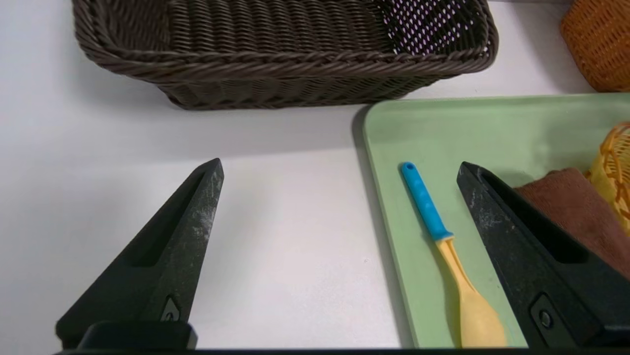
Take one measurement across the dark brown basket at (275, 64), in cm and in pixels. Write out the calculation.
Real size ≈ 28.4 cm
Edges: (85, 55), (496, 55)
Size in the image = 496 - 85 = 411 px
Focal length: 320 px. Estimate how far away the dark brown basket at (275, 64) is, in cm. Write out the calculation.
Distance from the camera = focal length * real size / size in the image = 320 * 28.4 / 411 = 22.1 cm
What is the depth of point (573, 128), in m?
0.365
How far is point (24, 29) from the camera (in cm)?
29.6
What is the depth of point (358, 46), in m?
0.342
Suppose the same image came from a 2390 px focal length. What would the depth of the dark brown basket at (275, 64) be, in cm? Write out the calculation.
Distance from the camera = focal length * real size / size in the image = 2390 * 28.4 / 411 = 165.1 cm
